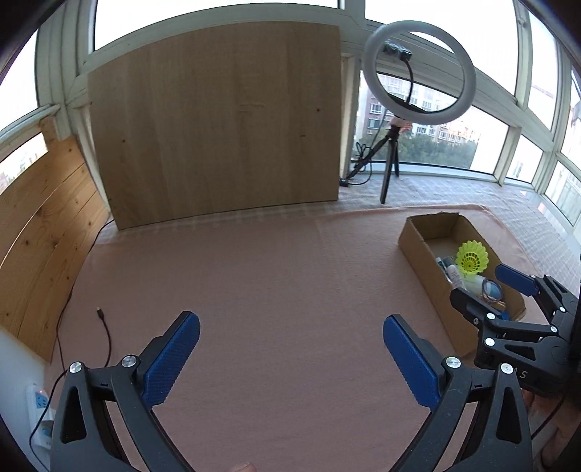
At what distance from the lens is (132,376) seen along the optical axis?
0.174 ft

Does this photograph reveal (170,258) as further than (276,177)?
No

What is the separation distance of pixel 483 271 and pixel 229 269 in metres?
0.461

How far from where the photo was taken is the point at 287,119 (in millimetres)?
387

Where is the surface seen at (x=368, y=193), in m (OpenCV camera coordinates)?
(0.196, -0.138, 0.536)

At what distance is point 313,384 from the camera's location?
23.5 cm

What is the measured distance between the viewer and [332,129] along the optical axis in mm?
411

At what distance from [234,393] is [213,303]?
13.9cm

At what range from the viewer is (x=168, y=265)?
1.201ft

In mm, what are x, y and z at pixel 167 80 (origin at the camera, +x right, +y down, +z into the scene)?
(-241, -323, 289)

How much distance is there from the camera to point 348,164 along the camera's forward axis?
22.13 inches

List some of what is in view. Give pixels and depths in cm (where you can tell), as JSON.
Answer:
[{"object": "yellow plastic shuttlecock", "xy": [471, 257], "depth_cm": 31.7}, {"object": "open cardboard box", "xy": [417, 250], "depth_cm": 33.7}, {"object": "power strip", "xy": [37, 399]}, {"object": "wooden board", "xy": [217, 123], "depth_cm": 36.7}, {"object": "cable", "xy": [105, 326]}]

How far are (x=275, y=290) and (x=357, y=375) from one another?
0.567 feet

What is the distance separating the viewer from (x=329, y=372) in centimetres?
24.6

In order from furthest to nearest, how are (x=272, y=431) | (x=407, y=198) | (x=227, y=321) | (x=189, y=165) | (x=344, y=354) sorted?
(x=407, y=198) → (x=189, y=165) → (x=227, y=321) → (x=344, y=354) → (x=272, y=431)

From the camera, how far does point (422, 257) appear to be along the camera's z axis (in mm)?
325

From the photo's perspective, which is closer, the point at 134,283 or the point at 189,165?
the point at 134,283

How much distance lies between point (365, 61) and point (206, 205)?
0.470 meters
